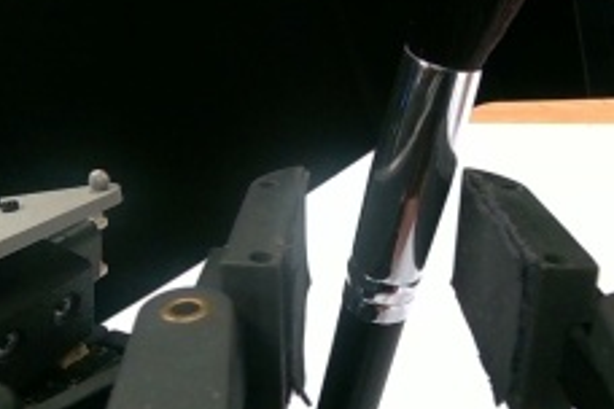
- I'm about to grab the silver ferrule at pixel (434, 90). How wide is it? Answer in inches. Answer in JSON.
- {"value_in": 0.5}
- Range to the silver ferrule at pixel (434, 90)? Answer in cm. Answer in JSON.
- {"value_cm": 8.6}
